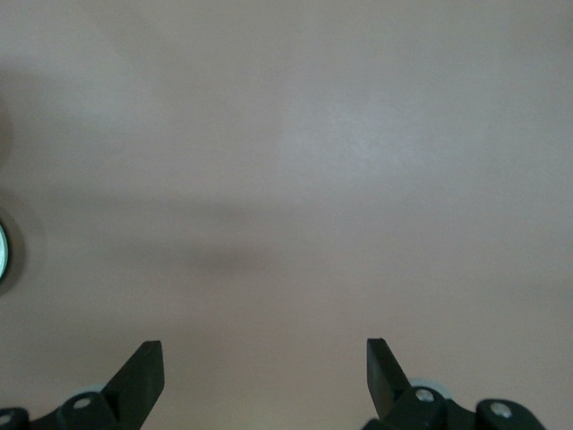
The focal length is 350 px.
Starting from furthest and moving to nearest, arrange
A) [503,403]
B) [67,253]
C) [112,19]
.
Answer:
[67,253]
[112,19]
[503,403]

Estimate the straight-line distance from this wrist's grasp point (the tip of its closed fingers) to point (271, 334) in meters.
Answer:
0.482

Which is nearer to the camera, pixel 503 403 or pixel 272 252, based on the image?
pixel 503 403

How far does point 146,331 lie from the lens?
623 millimetres

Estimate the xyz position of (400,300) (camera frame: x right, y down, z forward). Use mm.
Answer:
(196, 148, 607)

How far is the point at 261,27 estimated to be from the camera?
547mm

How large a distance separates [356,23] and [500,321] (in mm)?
562

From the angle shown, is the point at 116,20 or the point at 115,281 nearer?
the point at 116,20

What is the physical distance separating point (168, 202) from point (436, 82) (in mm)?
483

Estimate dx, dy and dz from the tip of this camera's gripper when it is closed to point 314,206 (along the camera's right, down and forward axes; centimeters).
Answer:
(5.5, -7.6, 42.3)

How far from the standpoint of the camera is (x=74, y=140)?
57.8 cm

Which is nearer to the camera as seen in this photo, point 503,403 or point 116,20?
point 503,403

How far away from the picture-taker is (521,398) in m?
0.627

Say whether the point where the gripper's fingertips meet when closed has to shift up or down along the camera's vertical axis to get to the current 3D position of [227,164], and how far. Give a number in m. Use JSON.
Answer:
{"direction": "up", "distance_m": 0.147}

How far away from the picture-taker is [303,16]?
54.4 cm

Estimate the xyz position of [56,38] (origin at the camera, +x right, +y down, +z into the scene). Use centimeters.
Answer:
(-37.6, -28.7, 55.6)

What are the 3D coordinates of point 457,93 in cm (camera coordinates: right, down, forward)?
(27.3, -19.8, 55.5)

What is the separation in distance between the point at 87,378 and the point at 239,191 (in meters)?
0.455

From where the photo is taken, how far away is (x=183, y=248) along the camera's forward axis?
0.602 metres

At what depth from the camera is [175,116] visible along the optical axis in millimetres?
570

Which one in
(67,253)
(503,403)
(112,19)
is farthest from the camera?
(67,253)

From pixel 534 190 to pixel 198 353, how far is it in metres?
0.647

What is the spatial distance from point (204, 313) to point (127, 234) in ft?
0.636

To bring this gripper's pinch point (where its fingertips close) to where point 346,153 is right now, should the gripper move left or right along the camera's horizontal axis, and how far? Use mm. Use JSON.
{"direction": "right", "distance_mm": 105}

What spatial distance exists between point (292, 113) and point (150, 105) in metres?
0.234

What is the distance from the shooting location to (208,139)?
22.61 inches

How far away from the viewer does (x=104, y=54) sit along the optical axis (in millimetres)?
558
